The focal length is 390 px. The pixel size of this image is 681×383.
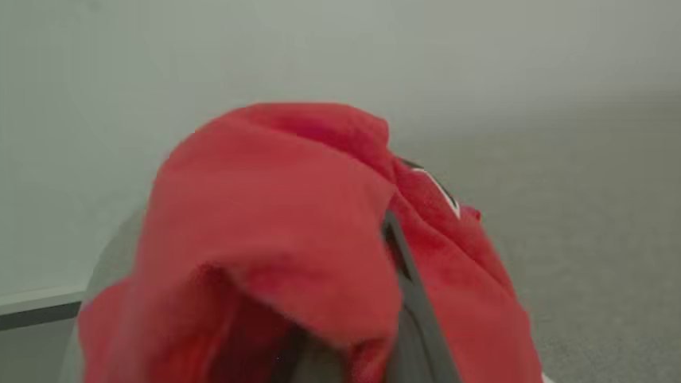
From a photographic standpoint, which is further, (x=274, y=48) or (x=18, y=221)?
(x=18, y=221)

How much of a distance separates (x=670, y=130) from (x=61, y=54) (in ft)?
1.740

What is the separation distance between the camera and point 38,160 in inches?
15.99

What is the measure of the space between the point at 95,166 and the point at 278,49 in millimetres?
232

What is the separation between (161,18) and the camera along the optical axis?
0.331 m

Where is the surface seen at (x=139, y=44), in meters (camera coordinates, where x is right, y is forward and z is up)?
(-0.173, 0.343, 0.125)

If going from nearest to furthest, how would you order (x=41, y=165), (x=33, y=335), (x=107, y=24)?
(x=107, y=24) < (x=41, y=165) < (x=33, y=335)

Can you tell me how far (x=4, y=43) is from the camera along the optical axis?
0.326 metres

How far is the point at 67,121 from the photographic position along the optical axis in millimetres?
382

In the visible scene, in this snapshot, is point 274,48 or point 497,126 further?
point 497,126

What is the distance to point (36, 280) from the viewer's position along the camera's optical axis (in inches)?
20.76

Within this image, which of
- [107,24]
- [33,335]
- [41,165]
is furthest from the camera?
[33,335]

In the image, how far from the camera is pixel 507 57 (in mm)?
396

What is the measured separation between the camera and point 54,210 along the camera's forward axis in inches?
17.82

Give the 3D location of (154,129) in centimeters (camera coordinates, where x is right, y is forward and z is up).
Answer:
(-18.6, 40.1, 6.2)

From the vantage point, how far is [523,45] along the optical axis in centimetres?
38.8

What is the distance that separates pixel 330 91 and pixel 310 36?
0.197 feet

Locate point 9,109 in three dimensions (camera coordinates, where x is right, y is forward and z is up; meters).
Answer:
(-0.302, 0.365, 0.075)

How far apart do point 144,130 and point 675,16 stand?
56.9 centimetres

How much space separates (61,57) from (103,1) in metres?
0.066

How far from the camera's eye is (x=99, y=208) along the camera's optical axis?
45.9 centimetres

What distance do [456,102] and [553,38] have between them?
117 mm
